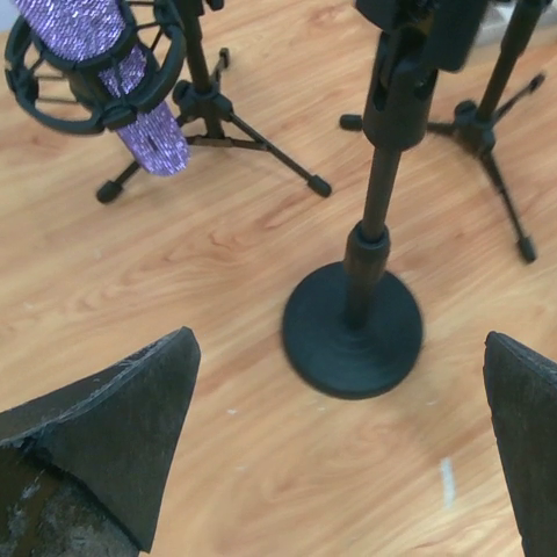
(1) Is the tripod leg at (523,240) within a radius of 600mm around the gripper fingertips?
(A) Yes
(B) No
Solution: (A) Yes
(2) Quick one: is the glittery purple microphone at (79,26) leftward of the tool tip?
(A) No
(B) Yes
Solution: (B) Yes
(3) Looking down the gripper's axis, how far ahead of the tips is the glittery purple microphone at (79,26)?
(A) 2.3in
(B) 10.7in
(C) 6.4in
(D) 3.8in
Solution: (C) 6.4in
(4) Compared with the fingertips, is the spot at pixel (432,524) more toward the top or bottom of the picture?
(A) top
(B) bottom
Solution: (B) bottom
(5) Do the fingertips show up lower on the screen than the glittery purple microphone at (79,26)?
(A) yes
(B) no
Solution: (A) yes
